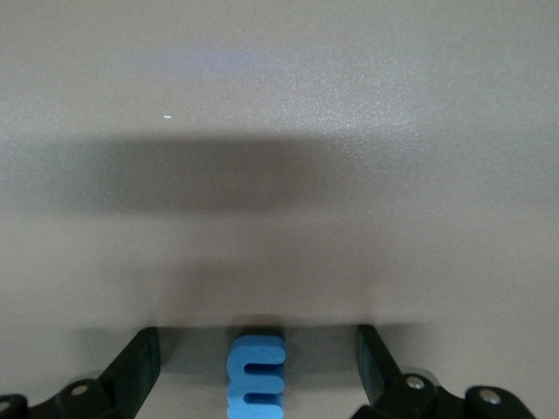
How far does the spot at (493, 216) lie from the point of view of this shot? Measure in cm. 13.3 cm
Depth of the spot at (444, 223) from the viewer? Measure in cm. 13.3 cm
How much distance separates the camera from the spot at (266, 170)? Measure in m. 0.131 m
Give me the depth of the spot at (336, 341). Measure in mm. 143 mm
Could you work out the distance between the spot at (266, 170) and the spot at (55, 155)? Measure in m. 0.081 m
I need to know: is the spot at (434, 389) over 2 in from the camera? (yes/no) yes
